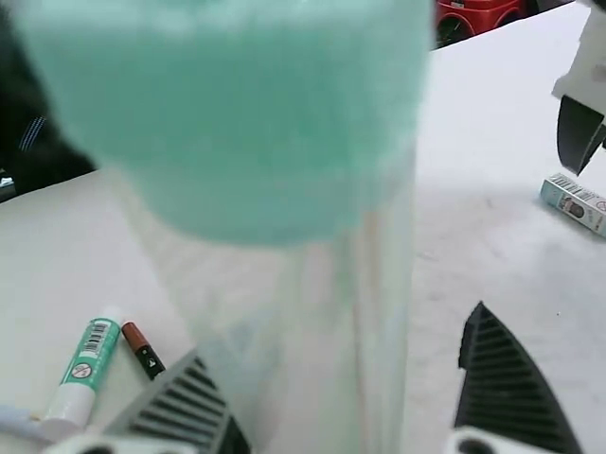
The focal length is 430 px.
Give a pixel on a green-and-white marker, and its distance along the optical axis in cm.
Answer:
(83, 363), 25.1 cm

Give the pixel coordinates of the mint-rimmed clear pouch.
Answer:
(285, 142)

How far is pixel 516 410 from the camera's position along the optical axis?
65mm

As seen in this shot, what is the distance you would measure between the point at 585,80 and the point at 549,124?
15.0 centimetres

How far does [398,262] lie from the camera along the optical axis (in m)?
0.217

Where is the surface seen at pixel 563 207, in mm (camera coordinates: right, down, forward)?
(164, -15, 271)

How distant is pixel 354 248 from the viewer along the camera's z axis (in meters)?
0.222

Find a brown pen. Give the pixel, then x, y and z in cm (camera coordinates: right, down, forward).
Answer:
[143, 349], at (-9.7, 7.2, 26.0)

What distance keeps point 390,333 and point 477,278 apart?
0.096 m

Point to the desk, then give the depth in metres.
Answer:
(492, 246), 0.268 metres

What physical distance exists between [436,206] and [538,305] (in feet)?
0.317

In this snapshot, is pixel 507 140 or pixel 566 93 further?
pixel 507 140

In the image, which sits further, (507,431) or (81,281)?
(81,281)

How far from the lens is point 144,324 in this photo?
29.4cm

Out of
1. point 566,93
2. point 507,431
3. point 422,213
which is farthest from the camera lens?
point 422,213

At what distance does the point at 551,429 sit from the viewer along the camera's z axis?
2.42 inches

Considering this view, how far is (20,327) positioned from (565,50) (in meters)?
0.529

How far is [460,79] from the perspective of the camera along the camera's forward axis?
1.352 ft

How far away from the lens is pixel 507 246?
0.266 m

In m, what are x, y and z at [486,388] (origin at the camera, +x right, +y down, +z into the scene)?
(0.030, 0.026, 0.070)

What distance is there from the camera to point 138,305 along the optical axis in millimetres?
308
